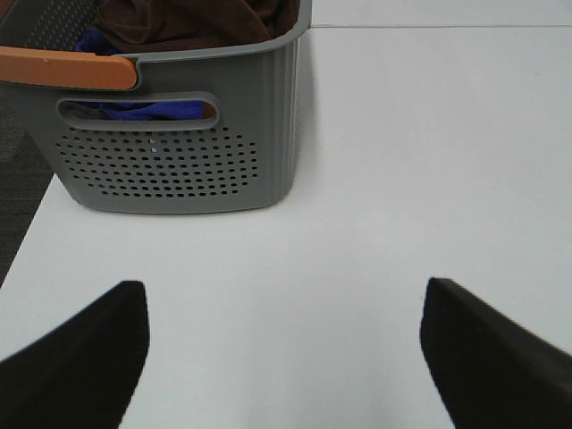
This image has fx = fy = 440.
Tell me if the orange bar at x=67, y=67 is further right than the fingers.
No.
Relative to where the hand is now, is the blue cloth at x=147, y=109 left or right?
Left.
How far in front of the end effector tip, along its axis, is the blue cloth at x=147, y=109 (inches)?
Around 13.3 in.
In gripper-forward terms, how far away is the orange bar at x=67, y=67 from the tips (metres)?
Around 0.212 m.
